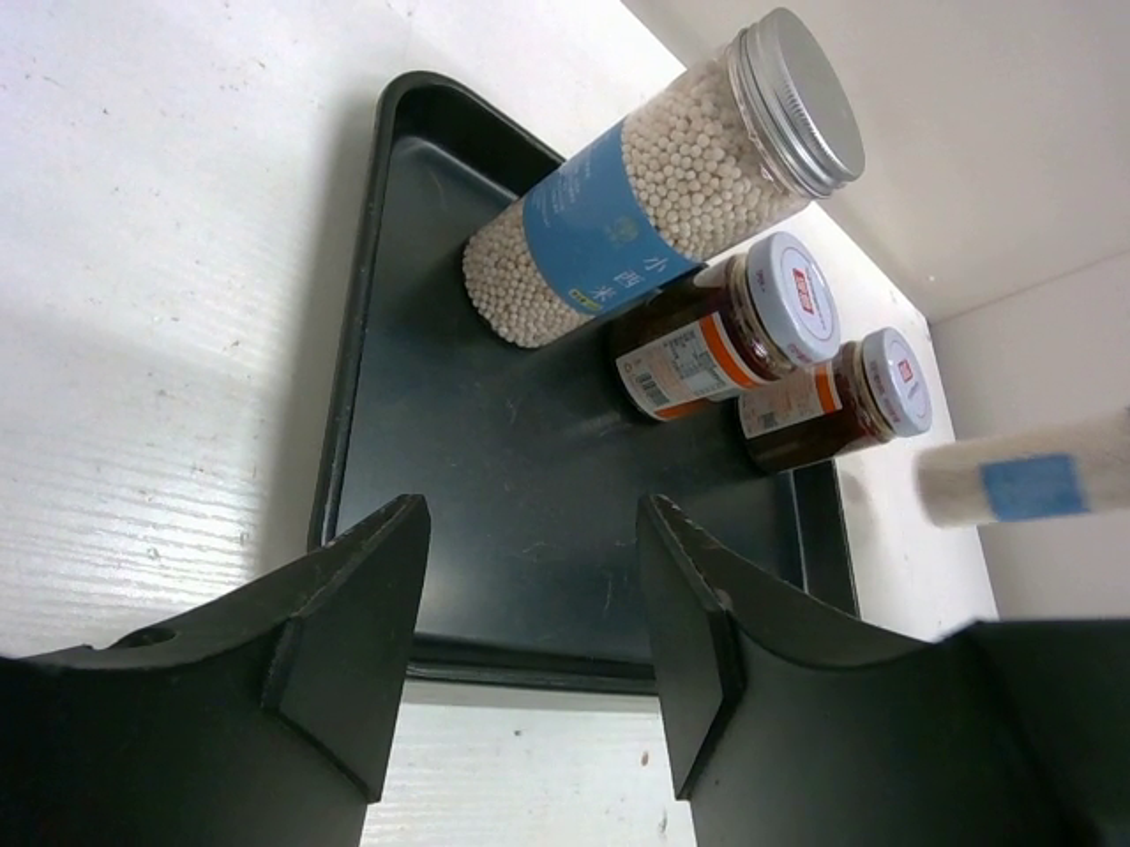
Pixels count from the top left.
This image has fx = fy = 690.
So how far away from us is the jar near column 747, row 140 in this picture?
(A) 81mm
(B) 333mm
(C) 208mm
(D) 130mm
C
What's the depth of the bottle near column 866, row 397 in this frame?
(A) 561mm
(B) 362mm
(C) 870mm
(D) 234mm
B
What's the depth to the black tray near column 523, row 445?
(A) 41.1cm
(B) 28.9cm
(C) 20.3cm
B
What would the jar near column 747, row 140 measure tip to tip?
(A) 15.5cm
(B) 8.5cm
A
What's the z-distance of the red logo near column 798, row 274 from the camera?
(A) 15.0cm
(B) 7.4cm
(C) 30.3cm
C
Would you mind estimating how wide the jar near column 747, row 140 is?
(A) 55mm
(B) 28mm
A
